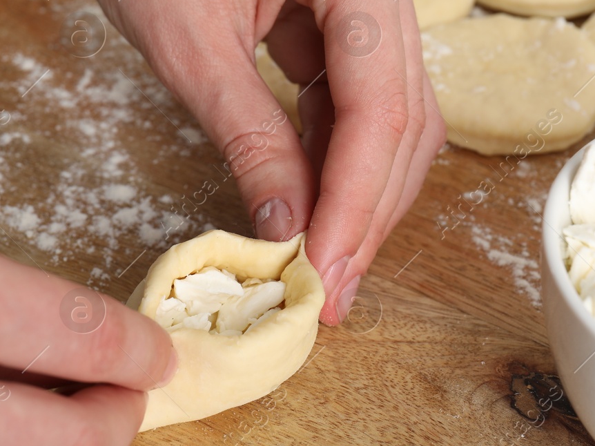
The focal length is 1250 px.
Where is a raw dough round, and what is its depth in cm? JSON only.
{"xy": [241, 353], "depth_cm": 35.3}
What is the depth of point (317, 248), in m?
0.38
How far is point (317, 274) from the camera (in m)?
0.38
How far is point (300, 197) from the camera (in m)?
0.39
